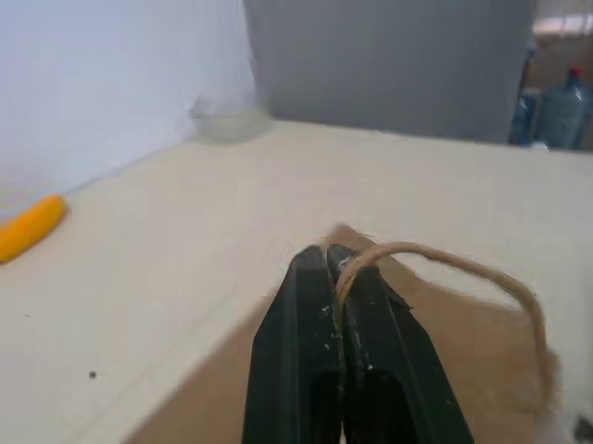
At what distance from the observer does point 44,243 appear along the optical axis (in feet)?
1.594

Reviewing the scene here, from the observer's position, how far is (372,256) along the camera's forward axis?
77mm

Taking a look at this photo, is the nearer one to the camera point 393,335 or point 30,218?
point 393,335

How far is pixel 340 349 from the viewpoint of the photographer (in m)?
0.060

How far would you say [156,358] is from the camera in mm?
297

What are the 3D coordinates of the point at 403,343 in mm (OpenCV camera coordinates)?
(17, 20, 61)

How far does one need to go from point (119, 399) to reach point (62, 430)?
0.038 meters

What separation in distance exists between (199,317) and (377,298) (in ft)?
0.969

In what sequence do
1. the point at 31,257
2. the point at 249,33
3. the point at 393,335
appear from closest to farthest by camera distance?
the point at 393,335
the point at 31,257
the point at 249,33

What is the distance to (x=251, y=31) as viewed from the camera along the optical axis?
864 millimetres

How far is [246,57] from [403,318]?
917 mm

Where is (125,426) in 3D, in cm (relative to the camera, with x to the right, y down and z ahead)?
(-11.8, 13.9, 24.9)

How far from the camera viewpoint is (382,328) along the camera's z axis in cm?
6.2

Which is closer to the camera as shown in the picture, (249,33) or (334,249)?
(334,249)

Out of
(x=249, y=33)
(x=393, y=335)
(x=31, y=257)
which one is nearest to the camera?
(x=393, y=335)

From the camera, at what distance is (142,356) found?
0.987 feet

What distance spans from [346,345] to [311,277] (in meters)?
0.016

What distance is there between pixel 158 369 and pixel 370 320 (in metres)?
0.273

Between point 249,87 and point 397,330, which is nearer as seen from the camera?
point 397,330

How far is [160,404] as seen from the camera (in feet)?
0.852

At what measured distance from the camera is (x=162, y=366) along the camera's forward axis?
0.289 m

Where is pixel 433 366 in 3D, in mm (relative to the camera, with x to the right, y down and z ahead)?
(21, 23, 59)

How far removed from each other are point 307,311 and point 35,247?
0.542 m
